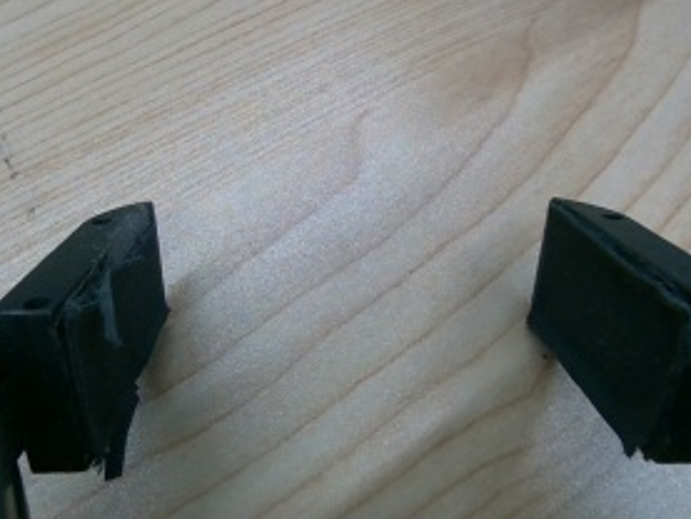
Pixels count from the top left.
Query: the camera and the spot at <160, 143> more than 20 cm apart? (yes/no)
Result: No.
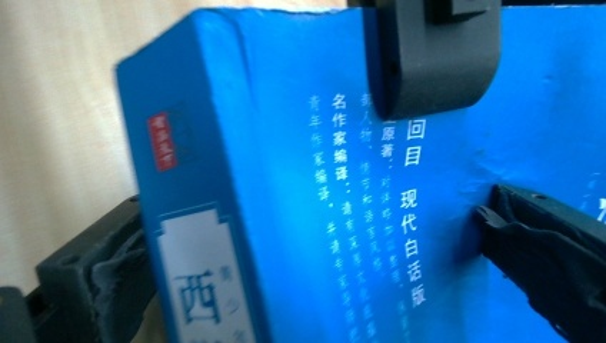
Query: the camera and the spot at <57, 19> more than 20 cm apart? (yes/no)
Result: No.
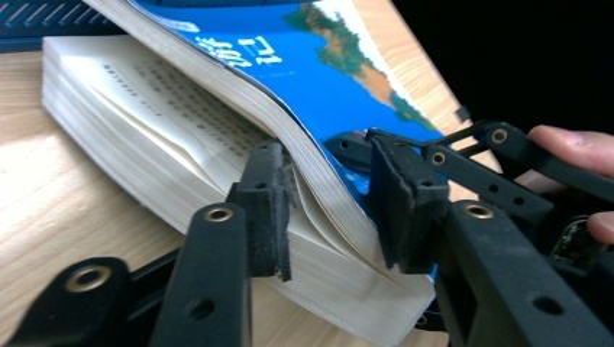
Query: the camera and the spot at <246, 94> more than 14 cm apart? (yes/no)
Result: No.
